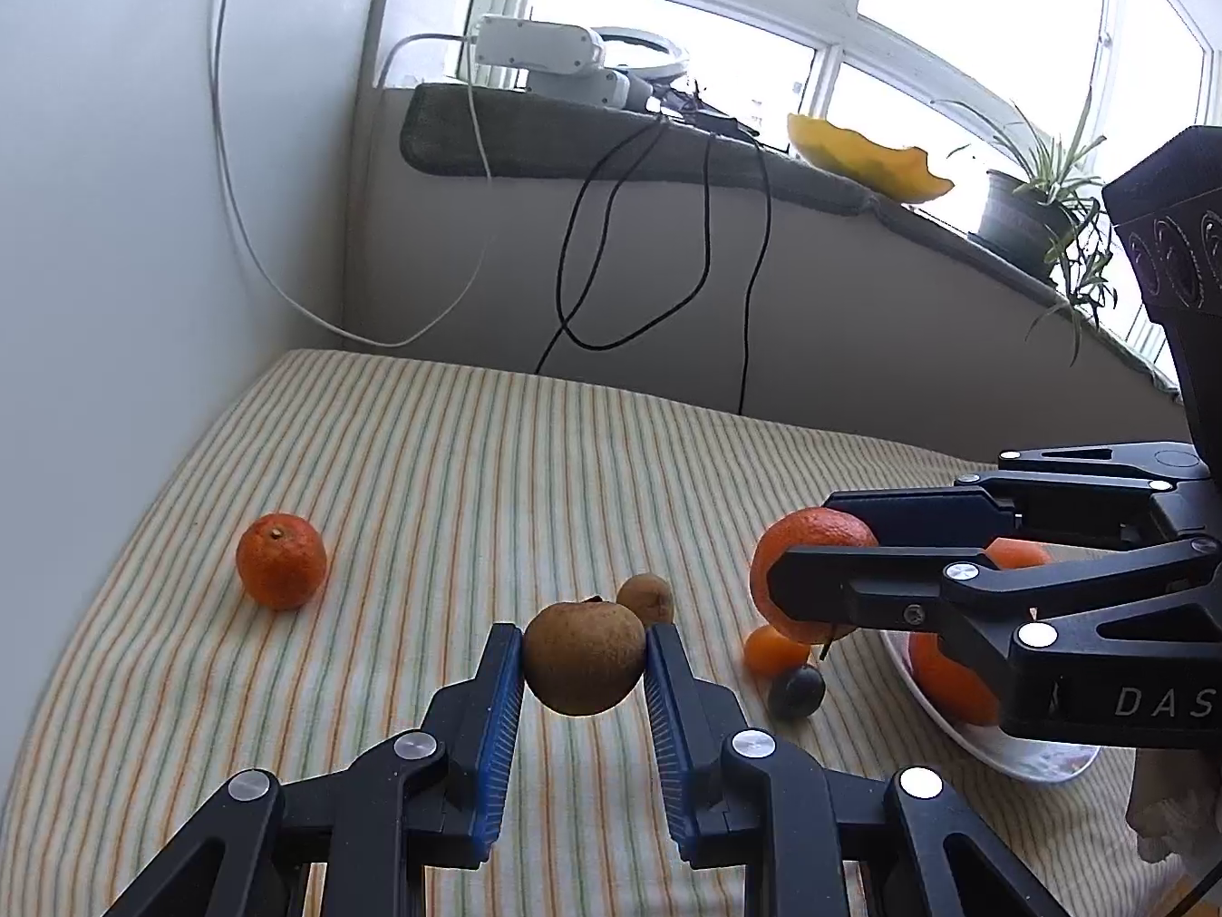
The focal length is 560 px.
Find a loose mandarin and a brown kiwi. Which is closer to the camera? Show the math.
Loose mandarin: pixel (280, 560), depth ≈ 18.9 cm
Brown kiwi: pixel (584, 658), depth ≈ 10.6 cm
Comparison: 10.6 < 18.9
Closer: brown kiwi
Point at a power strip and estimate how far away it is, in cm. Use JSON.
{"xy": [537, 43], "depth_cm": 36.9}
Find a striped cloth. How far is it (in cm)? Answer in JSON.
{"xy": [414, 492], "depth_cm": 26.8}
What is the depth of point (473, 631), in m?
0.213
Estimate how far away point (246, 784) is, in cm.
6.2
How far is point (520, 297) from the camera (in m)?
0.461
